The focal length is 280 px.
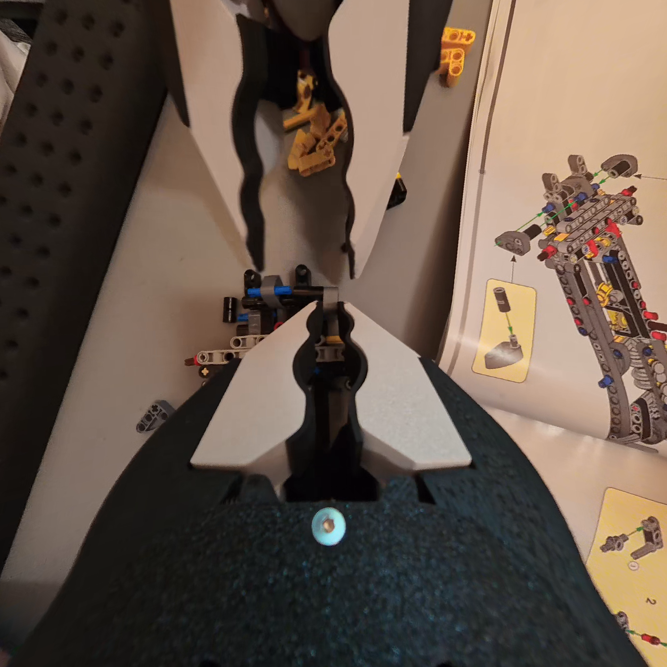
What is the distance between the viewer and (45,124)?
0.185 m

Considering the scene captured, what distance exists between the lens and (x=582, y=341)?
5.13 inches

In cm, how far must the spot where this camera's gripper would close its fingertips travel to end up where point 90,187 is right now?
17.8

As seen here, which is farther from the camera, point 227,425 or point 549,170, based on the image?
point 549,170

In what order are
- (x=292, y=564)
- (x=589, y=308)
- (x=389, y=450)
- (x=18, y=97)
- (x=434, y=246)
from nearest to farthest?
(x=292, y=564) → (x=389, y=450) → (x=589, y=308) → (x=434, y=246) → (x=18, y=97)

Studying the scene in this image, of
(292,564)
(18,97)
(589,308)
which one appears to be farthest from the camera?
(18,97)

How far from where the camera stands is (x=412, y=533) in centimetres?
4.9

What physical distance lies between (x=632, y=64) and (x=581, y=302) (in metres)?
0.134

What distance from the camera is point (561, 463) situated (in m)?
0.145

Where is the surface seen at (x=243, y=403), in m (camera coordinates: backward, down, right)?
(-0.079, 0.020, -0.025)

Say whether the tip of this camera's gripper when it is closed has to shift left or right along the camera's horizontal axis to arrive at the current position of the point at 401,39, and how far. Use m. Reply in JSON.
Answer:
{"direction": "right", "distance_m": 0.022}

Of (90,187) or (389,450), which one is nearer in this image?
(389,450)

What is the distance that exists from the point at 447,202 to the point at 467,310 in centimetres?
7.3

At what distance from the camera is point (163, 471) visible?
0.062 metres

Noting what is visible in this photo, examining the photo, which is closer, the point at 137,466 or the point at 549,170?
the point at 137,466

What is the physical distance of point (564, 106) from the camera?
15.2 cm

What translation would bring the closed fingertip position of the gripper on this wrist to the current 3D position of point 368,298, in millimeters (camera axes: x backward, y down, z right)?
(-17, -6, 22)

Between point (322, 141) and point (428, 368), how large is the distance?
15.8 centimetres

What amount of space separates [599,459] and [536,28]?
0.236 meters

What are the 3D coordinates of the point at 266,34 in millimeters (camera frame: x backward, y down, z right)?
(-106, -113, -25)

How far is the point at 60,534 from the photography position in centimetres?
19.8

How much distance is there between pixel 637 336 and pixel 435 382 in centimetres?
12.0

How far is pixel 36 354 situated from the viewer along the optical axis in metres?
0.185

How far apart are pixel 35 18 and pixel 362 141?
15.49 inches

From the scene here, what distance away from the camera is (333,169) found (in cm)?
17.6

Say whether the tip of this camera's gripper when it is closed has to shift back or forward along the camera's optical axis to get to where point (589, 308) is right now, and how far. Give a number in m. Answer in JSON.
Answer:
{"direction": "back", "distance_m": 0.018}

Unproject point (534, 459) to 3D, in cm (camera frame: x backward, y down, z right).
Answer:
(-14.7, 6.6, 10.6)
